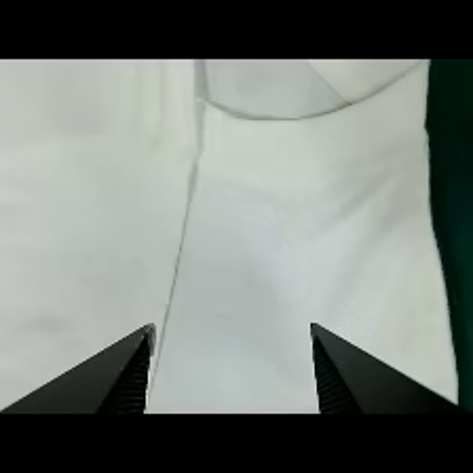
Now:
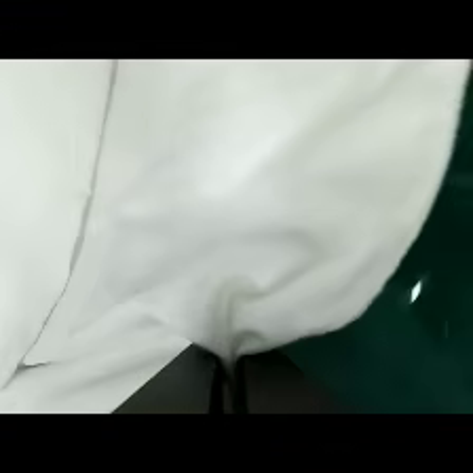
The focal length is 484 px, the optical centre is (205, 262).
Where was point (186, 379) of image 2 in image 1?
on the gripper
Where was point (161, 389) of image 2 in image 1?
on the gripper
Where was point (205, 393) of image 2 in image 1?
on the gripper
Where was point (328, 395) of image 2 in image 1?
on the gripper
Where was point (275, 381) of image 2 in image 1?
on the gripper
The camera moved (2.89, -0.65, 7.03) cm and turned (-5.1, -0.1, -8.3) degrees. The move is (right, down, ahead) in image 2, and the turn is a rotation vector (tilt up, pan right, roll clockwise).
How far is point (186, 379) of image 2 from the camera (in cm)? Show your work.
Match in image 1: it moves with the camera, so can't triangulate
Depth ≈ 12.1 cm
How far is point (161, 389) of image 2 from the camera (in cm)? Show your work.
Match in image 1: it moves with the camera, so can't triangulate
Depth ≈ 11.5 cm
